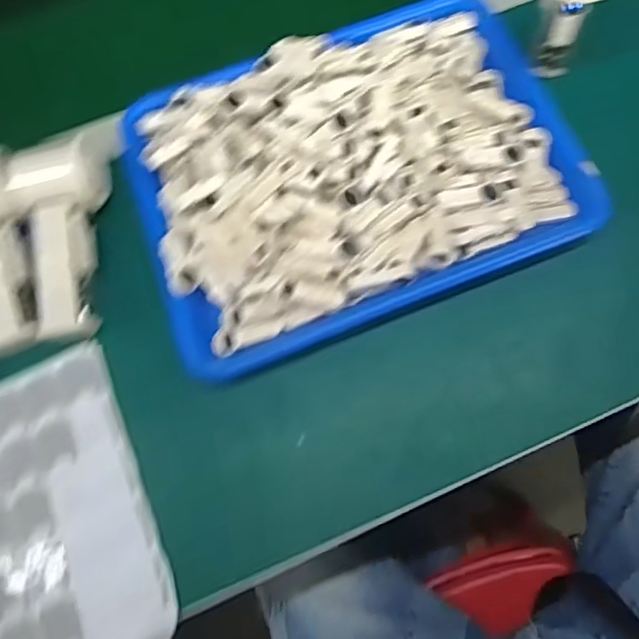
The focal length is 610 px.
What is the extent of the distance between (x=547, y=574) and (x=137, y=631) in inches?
16.93

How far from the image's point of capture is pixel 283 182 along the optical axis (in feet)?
1.51

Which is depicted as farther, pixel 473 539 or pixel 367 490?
pixel 473 539

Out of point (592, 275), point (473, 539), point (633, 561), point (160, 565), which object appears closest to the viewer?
point (160, 565)

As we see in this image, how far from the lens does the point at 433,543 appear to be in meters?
0.79

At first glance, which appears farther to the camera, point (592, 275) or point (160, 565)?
point (592, 275)

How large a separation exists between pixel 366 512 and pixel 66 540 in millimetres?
203

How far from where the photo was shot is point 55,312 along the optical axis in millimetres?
468

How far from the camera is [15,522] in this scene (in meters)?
0.46

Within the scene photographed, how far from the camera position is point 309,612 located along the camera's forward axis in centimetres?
59.6

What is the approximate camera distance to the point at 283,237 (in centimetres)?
47.5

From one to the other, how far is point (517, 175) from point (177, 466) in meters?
0.33

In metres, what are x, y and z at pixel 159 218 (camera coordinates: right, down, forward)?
(-0.125, -0.082, 0.487)

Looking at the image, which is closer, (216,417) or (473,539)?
(216,417)

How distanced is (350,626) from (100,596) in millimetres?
235

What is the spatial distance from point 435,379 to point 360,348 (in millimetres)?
59

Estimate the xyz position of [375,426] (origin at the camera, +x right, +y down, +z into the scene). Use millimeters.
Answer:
(41, 73, 456)

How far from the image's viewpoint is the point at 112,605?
0.44m

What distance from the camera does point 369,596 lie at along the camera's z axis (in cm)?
59.4

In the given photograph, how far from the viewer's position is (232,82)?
51.0 cm

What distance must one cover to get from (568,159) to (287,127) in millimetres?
224

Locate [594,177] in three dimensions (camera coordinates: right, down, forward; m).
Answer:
(0.211, -0.109, 0.446)

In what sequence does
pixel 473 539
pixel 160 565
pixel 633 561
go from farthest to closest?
pixel 473 539, pixel 633 561, pixel 160 565
